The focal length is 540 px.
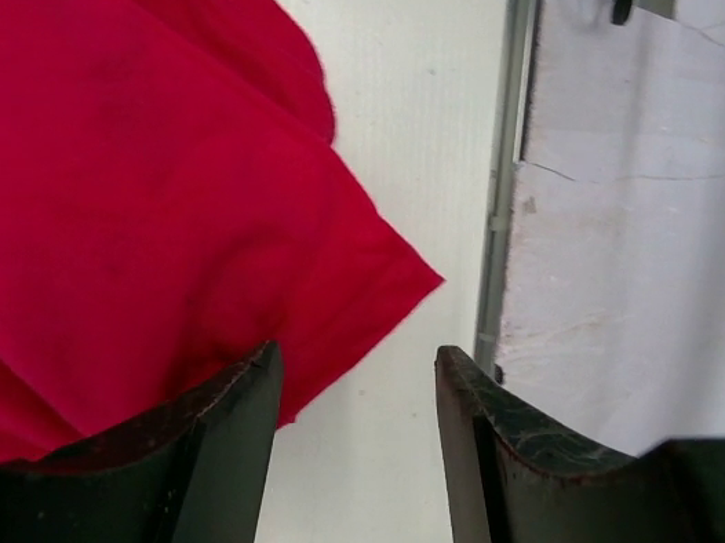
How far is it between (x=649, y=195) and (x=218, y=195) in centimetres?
28.9

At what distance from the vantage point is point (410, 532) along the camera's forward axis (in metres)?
0.301

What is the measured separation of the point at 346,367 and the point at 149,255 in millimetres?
93

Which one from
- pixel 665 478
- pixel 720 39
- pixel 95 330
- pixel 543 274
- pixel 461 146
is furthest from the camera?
pixel 720 39

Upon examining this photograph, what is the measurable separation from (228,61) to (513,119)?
0.490 ft

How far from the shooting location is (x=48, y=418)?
163mm

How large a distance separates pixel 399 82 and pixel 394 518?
227mm

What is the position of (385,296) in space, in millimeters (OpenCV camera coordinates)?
(9, 10, 220)

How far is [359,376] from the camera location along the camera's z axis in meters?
0.263

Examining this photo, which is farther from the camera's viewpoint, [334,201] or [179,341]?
[334,201]

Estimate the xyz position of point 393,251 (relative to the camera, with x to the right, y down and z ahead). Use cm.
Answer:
(1.3, -0.8, 22.4)

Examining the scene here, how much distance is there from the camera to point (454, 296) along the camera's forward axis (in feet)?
0.927

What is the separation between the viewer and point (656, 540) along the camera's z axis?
0.120 ft

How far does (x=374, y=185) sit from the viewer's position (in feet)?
0.810

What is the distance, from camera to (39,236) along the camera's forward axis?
14.8 cm

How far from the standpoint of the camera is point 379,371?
269 millimetres

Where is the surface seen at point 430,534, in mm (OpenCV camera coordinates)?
(40, 155, 310)

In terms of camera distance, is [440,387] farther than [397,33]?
No

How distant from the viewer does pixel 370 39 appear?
0.761 ft

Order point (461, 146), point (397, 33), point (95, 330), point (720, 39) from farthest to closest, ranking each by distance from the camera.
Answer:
1. point (720, 39)
2. point (461, 146)
3. point (397, 33)
4. point (95, 330)

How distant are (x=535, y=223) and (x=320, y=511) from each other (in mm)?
189

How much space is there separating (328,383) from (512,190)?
5.62 inches

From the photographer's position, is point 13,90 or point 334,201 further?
point 334,201
